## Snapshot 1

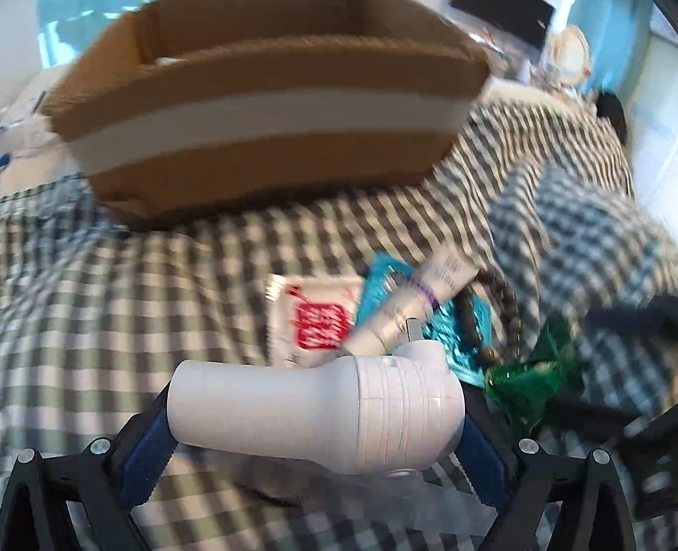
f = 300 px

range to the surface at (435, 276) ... 16.8 cm.
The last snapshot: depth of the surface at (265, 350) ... 15.8 cm.
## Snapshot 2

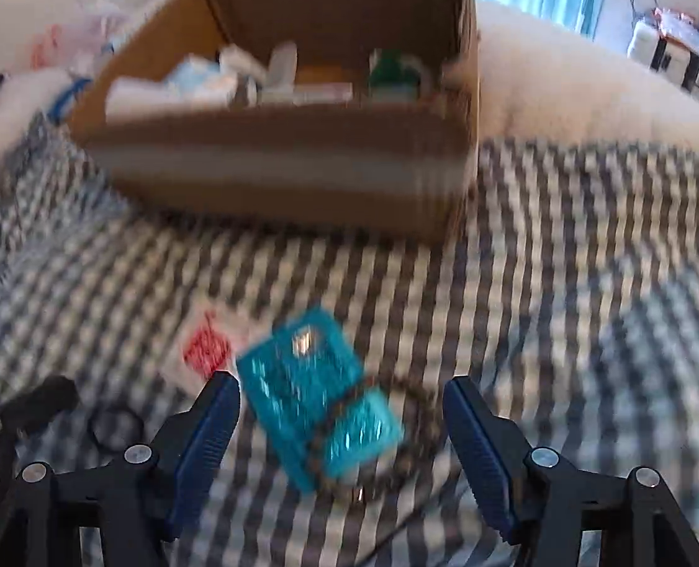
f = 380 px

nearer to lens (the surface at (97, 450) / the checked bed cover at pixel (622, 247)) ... The surface at (97, 450).
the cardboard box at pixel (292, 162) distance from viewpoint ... 19.6 cm.
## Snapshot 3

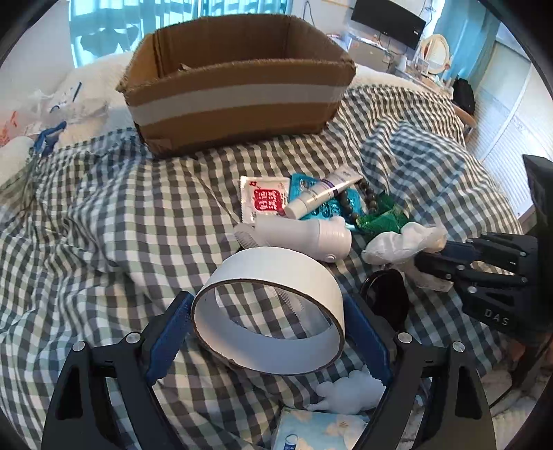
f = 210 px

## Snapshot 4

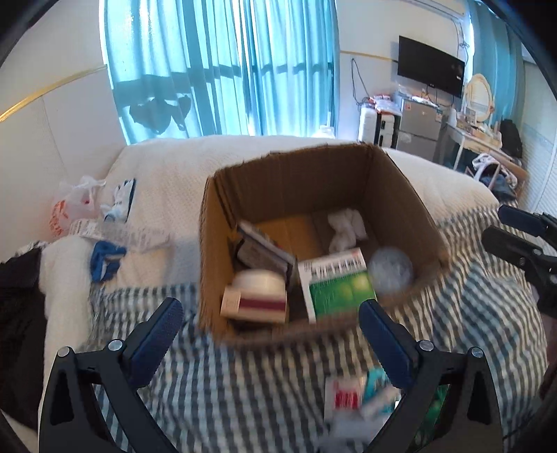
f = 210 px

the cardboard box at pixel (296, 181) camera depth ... 32.1 cm.
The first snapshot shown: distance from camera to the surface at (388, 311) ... 15.4 cm.
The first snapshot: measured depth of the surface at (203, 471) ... 9.4 cm.
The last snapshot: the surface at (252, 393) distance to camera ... 20.3 cm.
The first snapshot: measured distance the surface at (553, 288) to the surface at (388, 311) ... 15.2 cm.
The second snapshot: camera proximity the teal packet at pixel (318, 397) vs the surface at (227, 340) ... The teal packet at pixel (318, 397).
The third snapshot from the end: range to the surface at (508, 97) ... 29.4 cm.
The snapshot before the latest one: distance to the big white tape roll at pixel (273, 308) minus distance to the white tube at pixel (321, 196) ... -5.2 cm.
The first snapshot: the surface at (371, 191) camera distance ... 24.1 cm.
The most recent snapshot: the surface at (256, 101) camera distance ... 173.4 cm.
